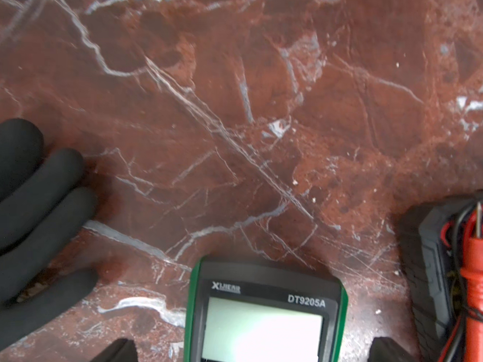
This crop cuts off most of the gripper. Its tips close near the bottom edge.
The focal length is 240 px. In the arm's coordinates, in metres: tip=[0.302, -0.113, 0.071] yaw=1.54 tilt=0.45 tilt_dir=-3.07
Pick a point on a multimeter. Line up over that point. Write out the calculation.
Multimeter: pixel (266, 312)
Where the gripper would land: (255, 311)
Offset right in the picture: about 0.006 m
Offset up in the picture: about -0.001 m
Picture right, in the arm's axes = (cos(yaw), sin(yaw)) = (cos(1.54), sin(1.54)) = (0.031, 1.000)
Picture up, in the arm's axes = (-sin(yaw), cos(yaw)) = (-1.000, 0.031)
Move = offset right * picture right + offset up * picture up = 0.006 * (0.031, 1.000) + (-0.001) * (-1.000, 0.031) = (0.001, 0.006) m
Target = tip + move = (0.302, -0.113) + (0.001, 0.006) = (0.303, -0.107) m
Distance to move = sqrt(0.001^2 + 0.006^2) = 0.006 m
Lined up before moving (within 0.02 m)? 0.006 < 0.02, so yes
